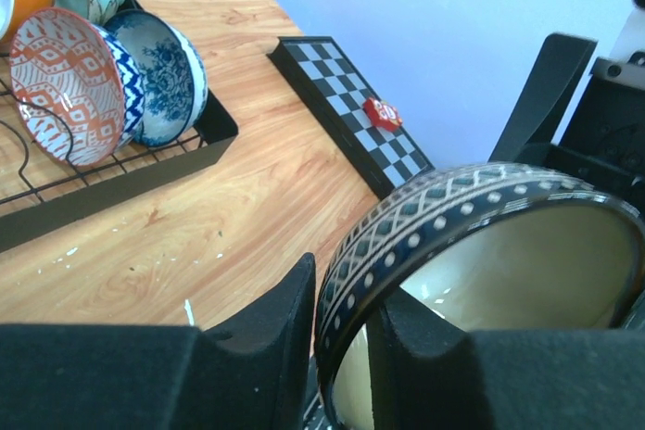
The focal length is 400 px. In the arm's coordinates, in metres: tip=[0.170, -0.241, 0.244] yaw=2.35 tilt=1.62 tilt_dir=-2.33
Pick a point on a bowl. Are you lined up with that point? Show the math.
Bowl: at (512, 246)
Where the gripper would land if it went straight down: (146, 412)
Gap right in the picture ≈ 0.051 m
Gap up in the picture ≈ 0.006 m
Picture right, in the arm's axes = (cos(yaw), sin(yaw)) = (cos(2.35), sin(2.35)) = (-0.703, 0.711)
Picture up, in the arm's axes = (-sin(yaw), cos(yaw)) = (-0.711, -0.703)
Move = gap right × picture right + gap up × picture up = 0.051 × (-0.703, 0.711) + 0.006 × (-0.711, -0.703) = (-0.040, 0.032) m
New position = tip + move = (0.170, -0.241) + (-0.040, 0.032) = (0.130, -0.209) m
Length of the move = √((-0.040)² + 0.032²) = 0.051 m
Lined up (within 0.02 m)? 0.051 ≥ 0.02, so no
